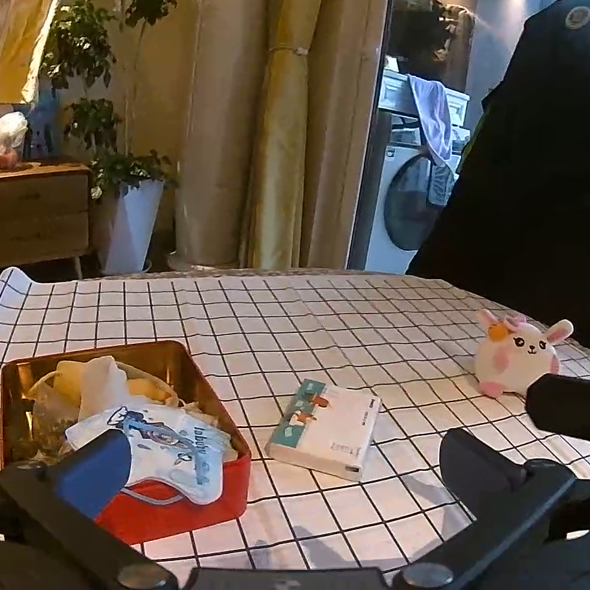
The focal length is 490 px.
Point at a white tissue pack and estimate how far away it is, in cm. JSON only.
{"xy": [327, 429], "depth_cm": 43.9}
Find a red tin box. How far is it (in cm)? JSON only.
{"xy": [188, 505], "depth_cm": 32.0}
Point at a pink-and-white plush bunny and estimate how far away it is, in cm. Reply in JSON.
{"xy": [518, 355], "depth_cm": 52.5}
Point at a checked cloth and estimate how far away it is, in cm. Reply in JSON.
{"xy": [324, 326], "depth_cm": 67.8}
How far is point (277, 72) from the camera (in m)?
1.623
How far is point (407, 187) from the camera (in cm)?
207.0
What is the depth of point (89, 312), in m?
0.628
